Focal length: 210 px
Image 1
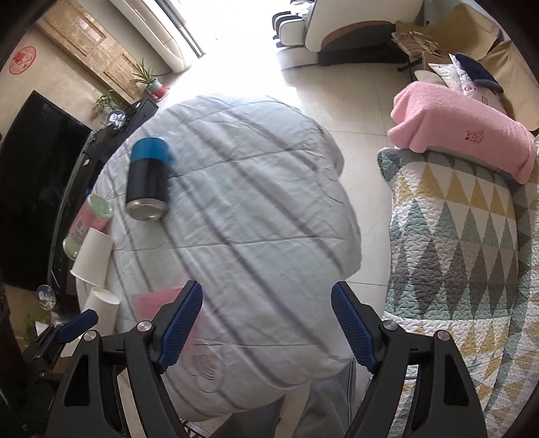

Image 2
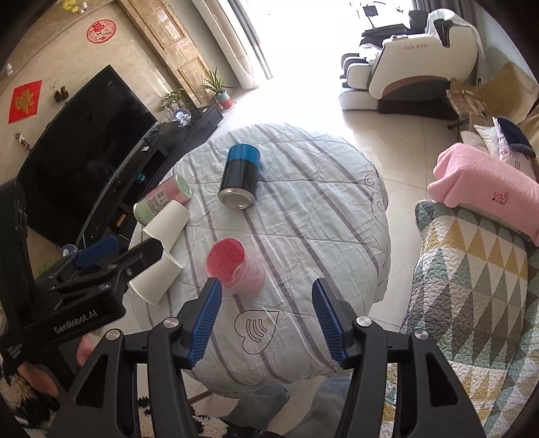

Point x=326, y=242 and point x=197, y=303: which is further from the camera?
point x=326, y=242

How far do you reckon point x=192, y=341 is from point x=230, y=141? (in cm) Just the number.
49.5

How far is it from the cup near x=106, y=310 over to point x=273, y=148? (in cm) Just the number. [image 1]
32.6

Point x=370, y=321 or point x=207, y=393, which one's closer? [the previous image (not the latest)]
point x=370, y=321

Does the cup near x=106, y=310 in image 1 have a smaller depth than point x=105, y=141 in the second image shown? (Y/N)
Y

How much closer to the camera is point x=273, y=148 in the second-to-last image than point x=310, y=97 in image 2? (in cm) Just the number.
147.0

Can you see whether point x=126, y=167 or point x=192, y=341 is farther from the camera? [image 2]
point x=126, y=167

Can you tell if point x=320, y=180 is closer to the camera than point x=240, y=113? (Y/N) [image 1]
Y

